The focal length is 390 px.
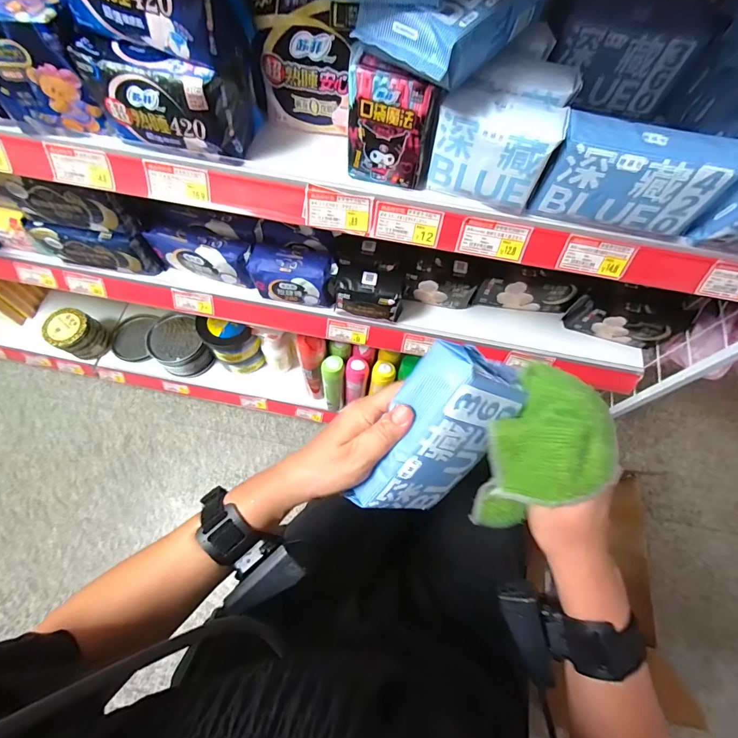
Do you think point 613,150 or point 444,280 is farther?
point 444,280

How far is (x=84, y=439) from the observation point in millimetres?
1035

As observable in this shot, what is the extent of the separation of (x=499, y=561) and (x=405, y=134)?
536 millimetres

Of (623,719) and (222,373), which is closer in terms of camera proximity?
(623,719)

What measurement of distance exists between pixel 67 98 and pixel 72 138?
0.050 metres

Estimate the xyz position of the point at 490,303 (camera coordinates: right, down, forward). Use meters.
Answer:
(0.207, -0.112, 0.668)

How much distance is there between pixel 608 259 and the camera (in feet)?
1.388

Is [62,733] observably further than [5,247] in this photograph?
No

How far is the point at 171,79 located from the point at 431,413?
0.371m

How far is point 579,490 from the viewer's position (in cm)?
27.7

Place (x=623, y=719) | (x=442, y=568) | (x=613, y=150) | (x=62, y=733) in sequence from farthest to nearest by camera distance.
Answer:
(x=442, y=568)
(x=613, y=150)
(x=623, y=719)
(x=62, y=733)

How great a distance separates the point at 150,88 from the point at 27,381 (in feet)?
3.651

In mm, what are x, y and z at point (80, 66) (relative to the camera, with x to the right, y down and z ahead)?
(-268, -280, 355)

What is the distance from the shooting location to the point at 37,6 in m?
0.330

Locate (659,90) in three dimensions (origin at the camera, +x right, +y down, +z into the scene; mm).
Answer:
(339, -326, 455)

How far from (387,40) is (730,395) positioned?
1397 mm

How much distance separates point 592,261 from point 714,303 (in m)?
0.297

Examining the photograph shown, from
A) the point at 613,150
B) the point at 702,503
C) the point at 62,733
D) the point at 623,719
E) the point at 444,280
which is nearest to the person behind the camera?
the point at 62,733

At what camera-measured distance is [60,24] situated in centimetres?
33.8

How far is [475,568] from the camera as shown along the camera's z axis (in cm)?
54.7

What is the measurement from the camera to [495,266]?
0.601 meters

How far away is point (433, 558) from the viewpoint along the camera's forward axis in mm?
561

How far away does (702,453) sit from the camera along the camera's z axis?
112.7cm
